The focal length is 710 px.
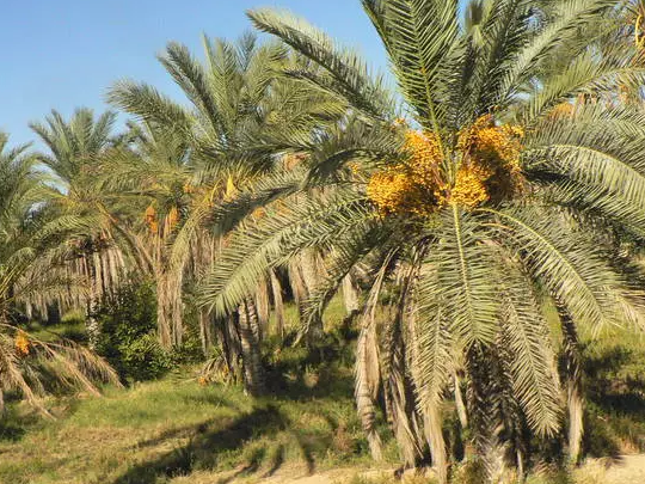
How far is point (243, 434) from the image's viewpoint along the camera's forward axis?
13288mm

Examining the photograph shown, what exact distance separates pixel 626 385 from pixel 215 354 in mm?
9869

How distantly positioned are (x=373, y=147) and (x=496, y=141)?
1.40 meters

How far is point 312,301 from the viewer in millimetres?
8762

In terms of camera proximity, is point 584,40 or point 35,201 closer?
point 584,40

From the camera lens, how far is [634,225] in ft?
24.9

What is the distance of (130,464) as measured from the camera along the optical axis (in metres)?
11.6

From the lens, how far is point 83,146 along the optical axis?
82.8 feet

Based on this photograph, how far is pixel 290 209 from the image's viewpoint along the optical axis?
28.0ft

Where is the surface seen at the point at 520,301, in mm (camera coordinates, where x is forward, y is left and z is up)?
(7722, -2141, -646)

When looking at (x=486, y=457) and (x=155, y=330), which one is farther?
(x=155, y=330)

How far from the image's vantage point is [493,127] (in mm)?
8284

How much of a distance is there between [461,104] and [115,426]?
1015 cm

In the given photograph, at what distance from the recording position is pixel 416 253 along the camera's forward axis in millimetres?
8569

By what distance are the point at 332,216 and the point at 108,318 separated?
13.2 m

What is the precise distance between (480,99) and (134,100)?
7441 millimetres

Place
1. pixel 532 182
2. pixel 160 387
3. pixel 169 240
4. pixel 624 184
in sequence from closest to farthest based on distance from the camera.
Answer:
1. pixel 624 184
2. pixel 532 182
3. pixel 169 240
4. pixel 160 387

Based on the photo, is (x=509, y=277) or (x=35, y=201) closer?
(x=509, y=277)

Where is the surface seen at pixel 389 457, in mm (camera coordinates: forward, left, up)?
(10876, -1029, -3278)

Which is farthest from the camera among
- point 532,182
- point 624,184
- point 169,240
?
point 169,240

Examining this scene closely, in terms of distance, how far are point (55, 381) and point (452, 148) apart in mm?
12052

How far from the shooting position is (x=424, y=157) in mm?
8063

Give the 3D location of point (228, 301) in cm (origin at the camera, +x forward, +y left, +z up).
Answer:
(773, 102, -65)
